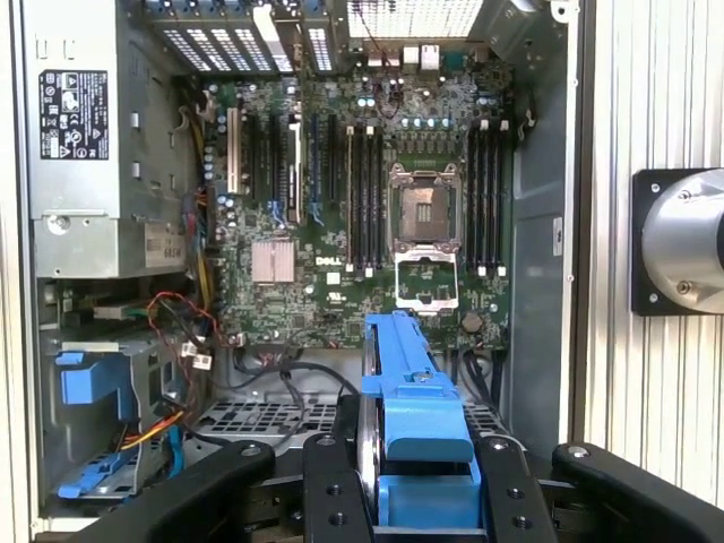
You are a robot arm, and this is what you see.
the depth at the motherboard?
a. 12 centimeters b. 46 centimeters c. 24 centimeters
b
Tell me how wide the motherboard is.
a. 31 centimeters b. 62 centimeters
a
